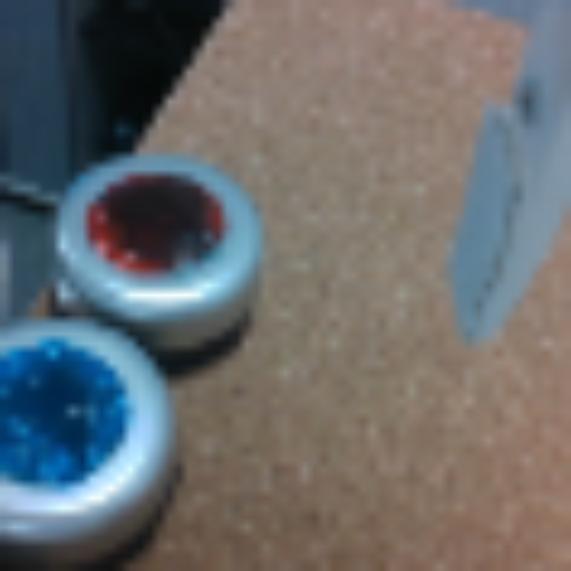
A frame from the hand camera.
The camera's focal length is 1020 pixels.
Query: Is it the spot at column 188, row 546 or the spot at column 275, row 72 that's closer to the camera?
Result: The spot at column 188, row 546.
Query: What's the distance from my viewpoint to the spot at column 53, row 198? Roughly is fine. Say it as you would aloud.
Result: One thousand eight hundred sixty millimetres.
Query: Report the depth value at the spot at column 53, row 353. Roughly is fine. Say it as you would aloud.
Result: Two hundred eighty-two millimetres.
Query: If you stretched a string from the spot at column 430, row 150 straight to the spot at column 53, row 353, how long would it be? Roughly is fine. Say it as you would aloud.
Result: One hundred ninety-three millimetres.
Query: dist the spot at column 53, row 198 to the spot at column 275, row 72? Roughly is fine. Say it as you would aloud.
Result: One thousand four hundred ninety-five millimetres.
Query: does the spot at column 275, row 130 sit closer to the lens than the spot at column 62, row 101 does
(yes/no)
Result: Yes.
